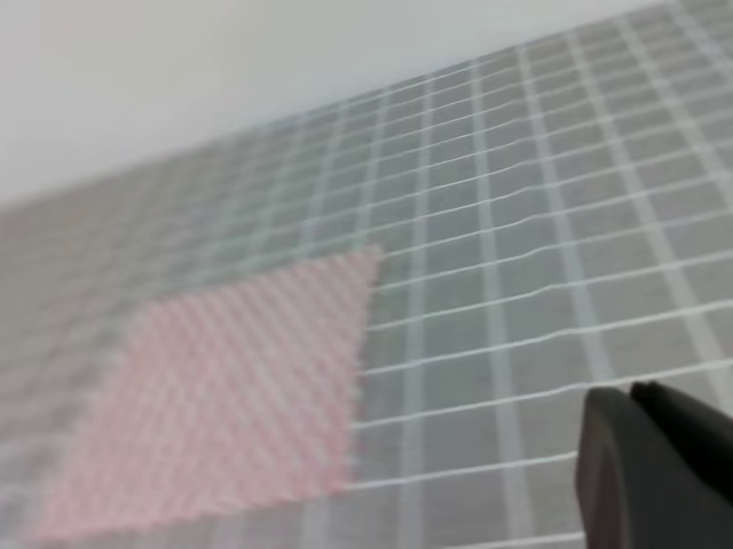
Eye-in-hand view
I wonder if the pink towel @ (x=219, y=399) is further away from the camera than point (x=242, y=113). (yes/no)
No
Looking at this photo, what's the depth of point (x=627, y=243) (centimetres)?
Its depth is about 39.3 centimetres.
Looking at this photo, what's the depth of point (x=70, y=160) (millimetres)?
I'd estimate 846 millimetres.
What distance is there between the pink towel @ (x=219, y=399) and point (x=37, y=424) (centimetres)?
Around 14.6 centimetres.
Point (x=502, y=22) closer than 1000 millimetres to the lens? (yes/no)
Yes
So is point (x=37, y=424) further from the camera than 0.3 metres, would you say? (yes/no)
Yes
